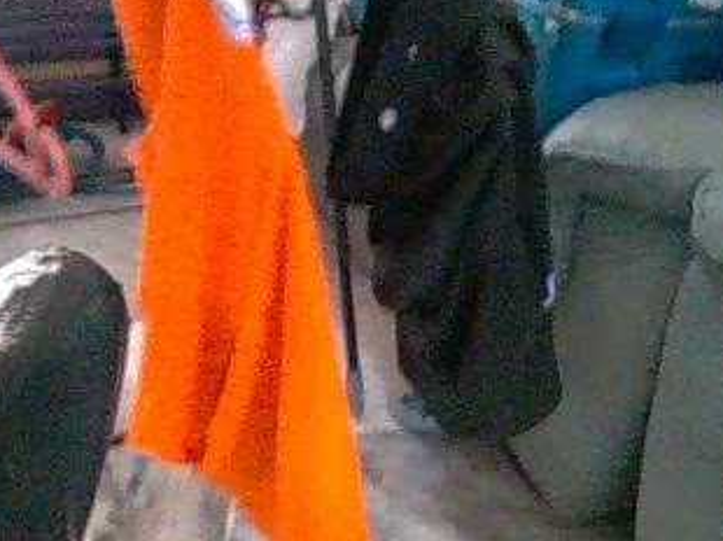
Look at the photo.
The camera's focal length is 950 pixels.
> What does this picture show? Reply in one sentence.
A bright orange cloth and a dark garment hang in a room beside grey upholstered furniture.
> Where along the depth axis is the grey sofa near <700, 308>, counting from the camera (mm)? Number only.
818
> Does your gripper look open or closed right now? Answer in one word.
Open
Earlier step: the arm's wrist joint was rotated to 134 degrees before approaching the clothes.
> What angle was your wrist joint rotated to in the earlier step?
134 degrees
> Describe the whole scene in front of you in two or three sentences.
A bright orange piece of fabric hangs in the foreground, with a black garment hanging behind it near a thin dark pole. Grey upholstered seating stands on the right with something blue behind it. A dark rounded shape is at the left edge, and the image is blurry and grainy.
